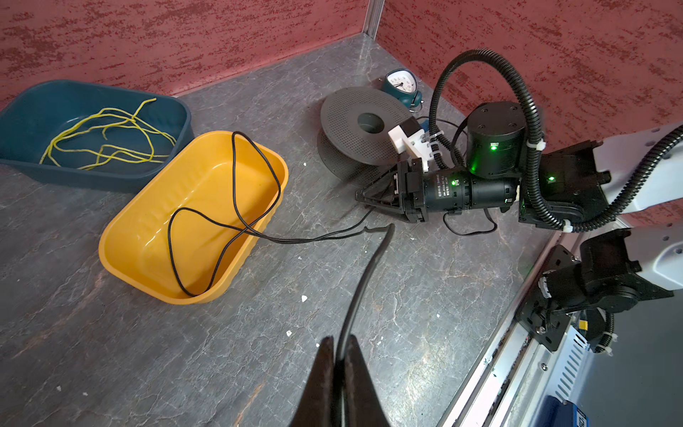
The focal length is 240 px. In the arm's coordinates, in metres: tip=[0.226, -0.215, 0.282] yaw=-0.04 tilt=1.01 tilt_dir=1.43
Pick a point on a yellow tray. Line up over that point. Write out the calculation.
Yellow tray: at (193, 183)
Going straight down, the gripper lands at: (304, 360)
Error right in the image ≈ -0.203 m
Error up in the image ≈ 0.243 m
Image right, in the arm's axes = (cos(yaw), sin(yaw)) = (cos(-0.04), sin(-0.04)) = (0.999, -0.040)
Image up, in the arm's axes = (-sin(yaw), cos(yaw)) = (0.040, 0.999)
Move = error right × image right + error up × image up = -0.203 × (0.999, -0.040) + 0.243 × (0.040, 0.999) = (-0.193, 0.251) m
New position = tip + move = (0.226, -0.215) + (-0.193, 0.251) = (0.033, 0.036) m
Distance to move = √((-0.193)² + 0.251²) = 0.317 m
Lined up before the move (within 0.02 m)? 0.317 ≥ 0.02, so no
